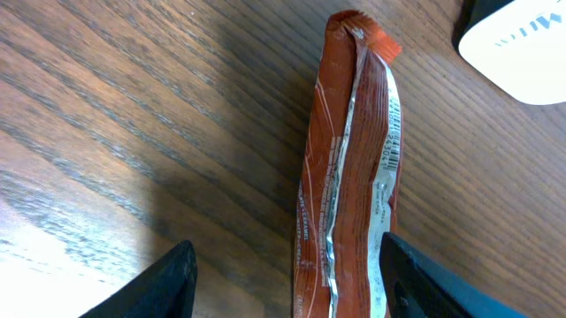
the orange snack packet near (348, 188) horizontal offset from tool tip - 0.9in to the right
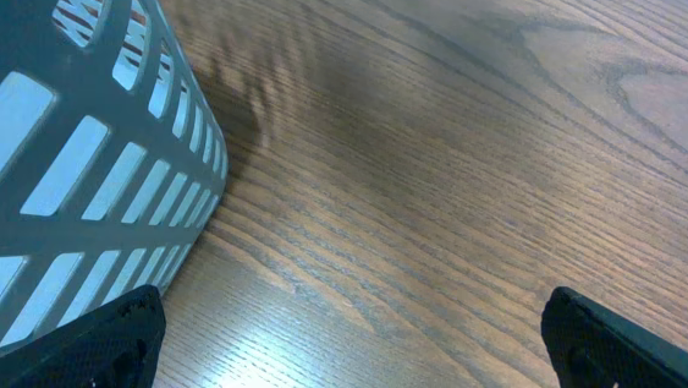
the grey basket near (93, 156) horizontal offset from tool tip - 2.5in to the left
